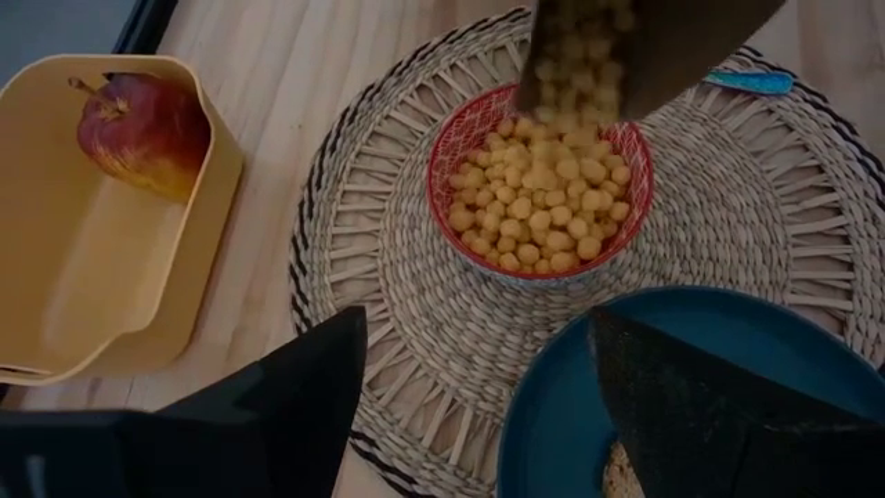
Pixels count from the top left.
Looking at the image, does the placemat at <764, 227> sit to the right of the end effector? yes
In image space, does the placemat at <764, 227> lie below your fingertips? no
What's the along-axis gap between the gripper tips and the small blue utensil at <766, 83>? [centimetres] 22.5
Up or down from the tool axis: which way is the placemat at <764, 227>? down
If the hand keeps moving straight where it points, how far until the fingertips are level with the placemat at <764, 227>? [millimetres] 166
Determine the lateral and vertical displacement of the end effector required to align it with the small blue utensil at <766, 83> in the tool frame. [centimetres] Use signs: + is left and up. -20.7, 6.1
